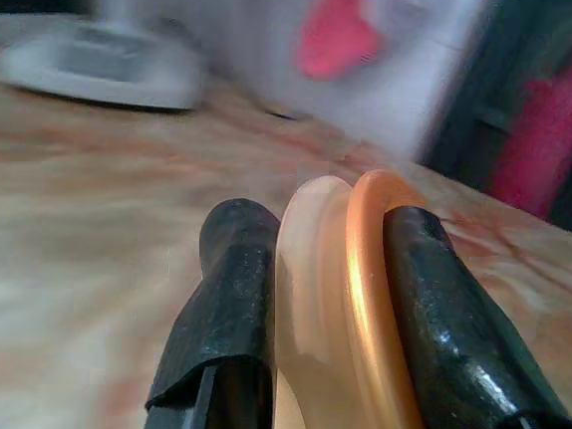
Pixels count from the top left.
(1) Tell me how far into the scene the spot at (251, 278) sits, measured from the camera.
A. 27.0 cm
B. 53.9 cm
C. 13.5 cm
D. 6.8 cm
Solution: D
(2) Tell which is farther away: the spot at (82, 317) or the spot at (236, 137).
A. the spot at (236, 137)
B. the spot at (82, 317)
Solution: A
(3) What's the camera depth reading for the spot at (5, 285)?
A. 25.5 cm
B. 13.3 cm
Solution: A
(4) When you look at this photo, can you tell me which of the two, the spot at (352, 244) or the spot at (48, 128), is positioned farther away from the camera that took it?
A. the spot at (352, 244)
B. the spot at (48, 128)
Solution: B
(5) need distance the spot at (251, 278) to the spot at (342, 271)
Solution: 1.8 cm
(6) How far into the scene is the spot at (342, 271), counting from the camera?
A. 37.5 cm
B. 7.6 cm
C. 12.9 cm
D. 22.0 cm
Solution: B
